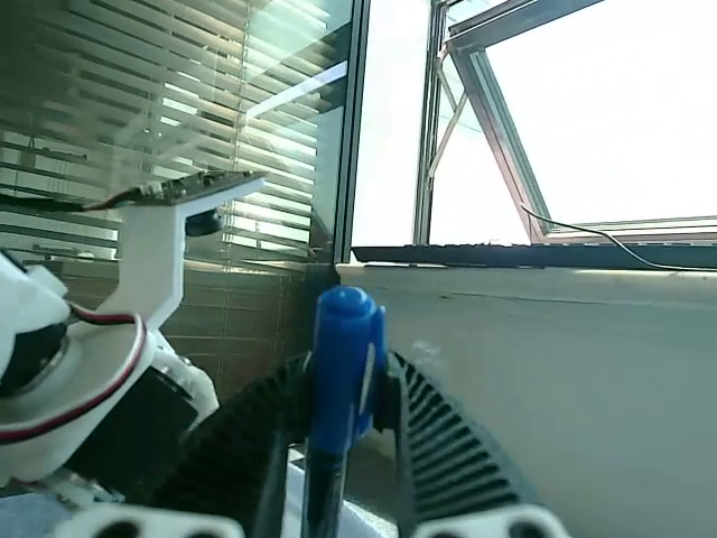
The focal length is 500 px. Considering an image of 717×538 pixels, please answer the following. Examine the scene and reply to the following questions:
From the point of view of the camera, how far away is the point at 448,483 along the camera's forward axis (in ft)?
0.282

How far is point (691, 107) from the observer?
0.683 meters

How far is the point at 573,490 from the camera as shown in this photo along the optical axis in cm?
51.1

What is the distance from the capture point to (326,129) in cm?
81.4

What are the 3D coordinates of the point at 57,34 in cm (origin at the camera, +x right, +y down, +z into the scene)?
(-36.5, -27.4, 58.6)

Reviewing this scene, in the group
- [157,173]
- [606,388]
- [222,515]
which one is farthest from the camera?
[157,173]

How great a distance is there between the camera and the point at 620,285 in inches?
17.39

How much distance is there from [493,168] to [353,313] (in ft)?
2.994

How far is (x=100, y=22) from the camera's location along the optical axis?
61.3 cm

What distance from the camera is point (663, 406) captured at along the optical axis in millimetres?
450

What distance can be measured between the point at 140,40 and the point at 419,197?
0.479 metres

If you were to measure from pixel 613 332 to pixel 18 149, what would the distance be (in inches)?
25.97

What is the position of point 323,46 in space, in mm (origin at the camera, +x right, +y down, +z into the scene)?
(-78, -359, 815)

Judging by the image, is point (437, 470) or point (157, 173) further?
point (157, 173)

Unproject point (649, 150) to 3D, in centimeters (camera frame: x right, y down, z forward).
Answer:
(39.9, -17.1, 73.0)

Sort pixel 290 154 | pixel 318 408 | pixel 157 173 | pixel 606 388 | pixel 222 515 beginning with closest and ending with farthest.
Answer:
pixel 222 515, pixel 318 408, pixel 606 388, pixel 157 173, pixel 290 154

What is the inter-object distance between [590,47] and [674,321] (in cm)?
51.7

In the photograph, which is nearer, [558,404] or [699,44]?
[558,404]

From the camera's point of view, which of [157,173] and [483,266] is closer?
[483,266]

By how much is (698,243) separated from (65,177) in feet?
2.137

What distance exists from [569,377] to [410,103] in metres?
0.562

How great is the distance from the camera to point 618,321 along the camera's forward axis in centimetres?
48.0

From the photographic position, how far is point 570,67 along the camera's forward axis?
0.804m
